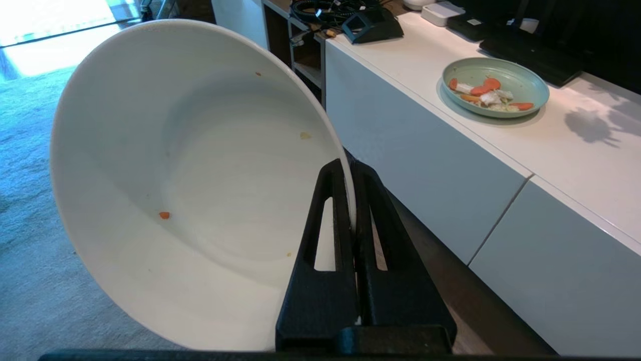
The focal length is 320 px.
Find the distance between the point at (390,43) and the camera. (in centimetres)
approx. 81.1 centimetres

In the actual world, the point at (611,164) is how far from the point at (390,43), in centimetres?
approx. 52.4 centimetres

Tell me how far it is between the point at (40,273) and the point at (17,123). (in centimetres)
approx. 78.0 centimetres

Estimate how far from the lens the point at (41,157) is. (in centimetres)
approx. 116.0 centimetres

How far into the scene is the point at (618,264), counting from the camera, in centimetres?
approx. 45.5 centimetres

